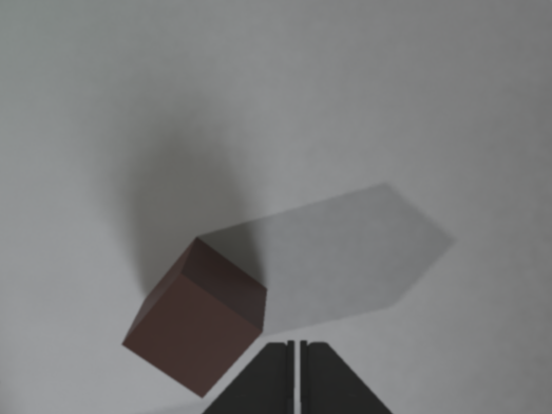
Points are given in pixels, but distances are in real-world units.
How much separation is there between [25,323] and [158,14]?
10.9 centimetres

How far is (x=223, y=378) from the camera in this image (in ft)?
0.701

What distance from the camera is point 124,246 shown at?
20.0cm

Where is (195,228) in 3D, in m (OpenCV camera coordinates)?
(-0.025, 0.007, 0.197)

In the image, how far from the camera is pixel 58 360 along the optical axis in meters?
0.213

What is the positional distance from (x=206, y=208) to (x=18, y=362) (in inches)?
3.37

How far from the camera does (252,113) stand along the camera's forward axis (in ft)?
0.609

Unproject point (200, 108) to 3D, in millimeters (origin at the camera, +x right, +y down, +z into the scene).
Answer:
(-22, -29, 186)

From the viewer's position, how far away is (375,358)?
0.209 meters

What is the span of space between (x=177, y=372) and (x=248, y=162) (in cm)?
6.5

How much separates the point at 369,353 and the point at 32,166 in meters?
0.123

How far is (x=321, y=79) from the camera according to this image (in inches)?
7.16

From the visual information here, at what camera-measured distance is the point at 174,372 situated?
180 millimetres

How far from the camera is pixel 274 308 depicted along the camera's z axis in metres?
0.205

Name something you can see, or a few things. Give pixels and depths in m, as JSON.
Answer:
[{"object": "block", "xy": [198, 319], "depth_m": 0.175}]
